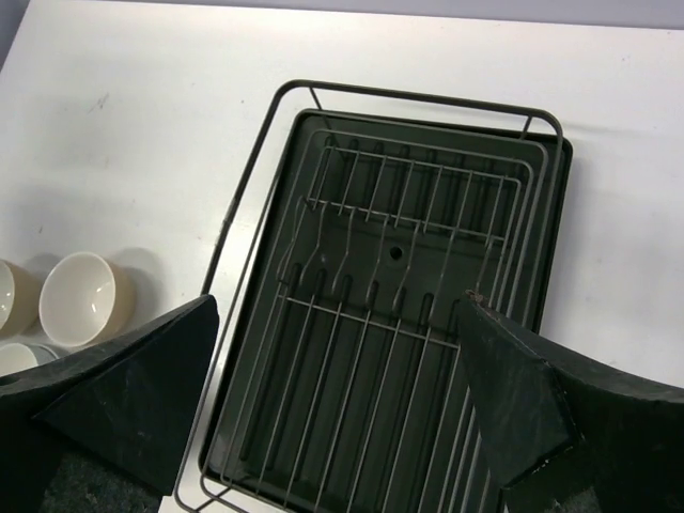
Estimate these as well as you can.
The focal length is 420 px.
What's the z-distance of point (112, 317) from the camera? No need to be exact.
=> 500 millimetres
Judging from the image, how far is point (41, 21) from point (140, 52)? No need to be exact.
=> 238 millimetres
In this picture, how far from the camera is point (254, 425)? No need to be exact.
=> 434 millimetres
